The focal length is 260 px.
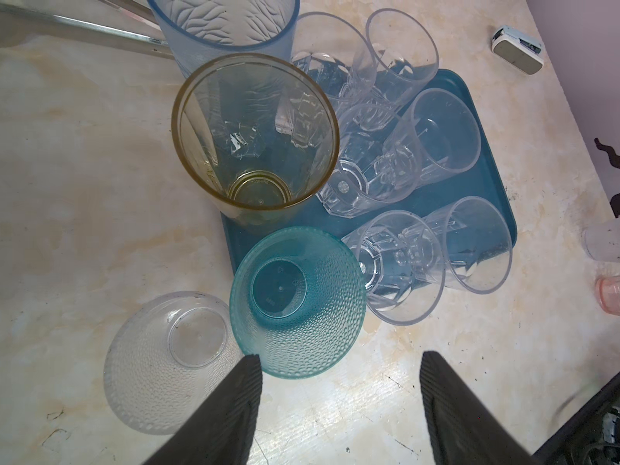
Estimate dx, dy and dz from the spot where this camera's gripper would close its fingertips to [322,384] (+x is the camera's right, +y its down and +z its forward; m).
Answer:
(0.003, 0.091, 0.160)

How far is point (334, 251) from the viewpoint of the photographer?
0.568 ft

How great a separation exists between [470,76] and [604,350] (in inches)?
18.21

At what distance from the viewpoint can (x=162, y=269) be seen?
0.24 m

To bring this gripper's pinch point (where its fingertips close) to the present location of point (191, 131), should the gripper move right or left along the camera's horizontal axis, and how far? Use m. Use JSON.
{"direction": "left", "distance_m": 0.071}

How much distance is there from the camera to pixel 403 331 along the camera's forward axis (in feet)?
0.95

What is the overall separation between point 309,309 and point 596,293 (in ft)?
1.64

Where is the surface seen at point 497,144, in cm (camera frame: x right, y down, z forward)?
(30.4, -13.4, 38.6)

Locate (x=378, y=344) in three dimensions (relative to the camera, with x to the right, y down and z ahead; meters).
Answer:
(0.076, 0.112, 0.278)

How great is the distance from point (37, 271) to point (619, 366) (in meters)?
0.73

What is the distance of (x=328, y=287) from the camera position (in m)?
0.21

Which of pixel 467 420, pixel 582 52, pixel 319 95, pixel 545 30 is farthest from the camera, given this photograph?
pixel 545 30

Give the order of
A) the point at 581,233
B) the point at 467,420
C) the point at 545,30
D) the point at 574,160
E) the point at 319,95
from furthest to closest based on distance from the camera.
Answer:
1. the point at 545,30
2. the point at 574,160
3. the point at 581,233
4. the point at 319,95
5. the point at 467,420

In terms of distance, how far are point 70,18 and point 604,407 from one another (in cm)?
76.8

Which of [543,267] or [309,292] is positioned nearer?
[309,292]

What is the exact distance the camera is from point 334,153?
5.45 inches

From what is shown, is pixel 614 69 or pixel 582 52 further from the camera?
pixel 582 52

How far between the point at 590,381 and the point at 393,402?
335 millimetres

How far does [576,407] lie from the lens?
331mm

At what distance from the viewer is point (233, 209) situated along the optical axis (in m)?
0.13

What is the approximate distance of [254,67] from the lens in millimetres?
144

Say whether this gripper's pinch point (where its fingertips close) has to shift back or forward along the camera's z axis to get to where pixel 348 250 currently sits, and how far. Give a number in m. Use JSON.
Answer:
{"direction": "forward", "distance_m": 0.062}

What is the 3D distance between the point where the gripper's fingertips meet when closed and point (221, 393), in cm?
4.0

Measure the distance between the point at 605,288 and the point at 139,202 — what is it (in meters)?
0.65

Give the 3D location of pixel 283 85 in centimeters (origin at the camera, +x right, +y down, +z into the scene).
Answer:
(-1.5, -8.2, 15.4)

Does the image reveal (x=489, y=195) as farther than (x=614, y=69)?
No

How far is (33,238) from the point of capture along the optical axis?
225 mm
